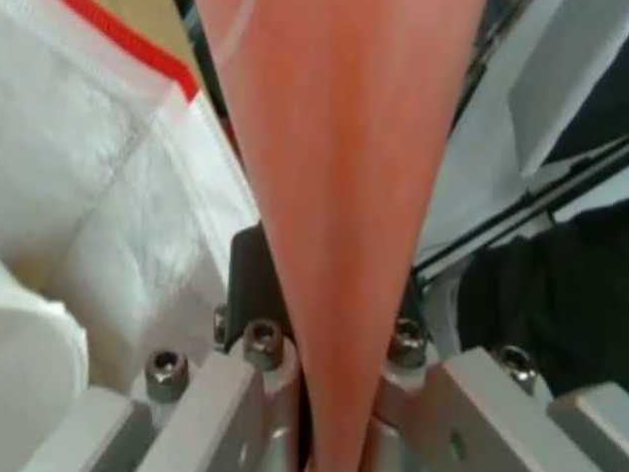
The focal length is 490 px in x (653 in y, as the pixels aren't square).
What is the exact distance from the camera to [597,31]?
1.265 m

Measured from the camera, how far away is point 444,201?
2567 mm

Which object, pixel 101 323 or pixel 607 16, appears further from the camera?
pixel 607 16

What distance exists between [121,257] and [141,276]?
0.049ft

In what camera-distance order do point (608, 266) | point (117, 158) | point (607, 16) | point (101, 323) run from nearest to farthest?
point (117, 158), point (101, 323), point (608, 266), point (607, 16)

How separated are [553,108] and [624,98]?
15.8 centimetres

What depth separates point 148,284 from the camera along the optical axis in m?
0.230

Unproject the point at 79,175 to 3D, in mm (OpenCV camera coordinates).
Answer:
(-115, -22, 226)

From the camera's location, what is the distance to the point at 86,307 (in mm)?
259

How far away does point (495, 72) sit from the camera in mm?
2281

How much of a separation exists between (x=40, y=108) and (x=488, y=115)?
239.2 centimetres

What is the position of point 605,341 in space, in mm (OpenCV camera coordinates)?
(322, 88, 584)

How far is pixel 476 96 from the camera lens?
7.695ft

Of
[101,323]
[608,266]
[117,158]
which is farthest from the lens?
[608,266]

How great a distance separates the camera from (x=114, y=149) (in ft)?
0.717

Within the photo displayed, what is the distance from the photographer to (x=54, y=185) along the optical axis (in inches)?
8.98

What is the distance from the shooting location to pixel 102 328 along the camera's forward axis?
0.256 metres

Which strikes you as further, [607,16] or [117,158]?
[607,16]

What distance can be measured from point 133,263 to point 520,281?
57.0 cm

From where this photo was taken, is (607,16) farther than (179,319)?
Yes

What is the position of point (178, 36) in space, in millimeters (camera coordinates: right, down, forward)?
(-195, -214, 677)

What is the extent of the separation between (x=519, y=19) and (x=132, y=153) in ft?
7.353

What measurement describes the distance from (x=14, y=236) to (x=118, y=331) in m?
0.065
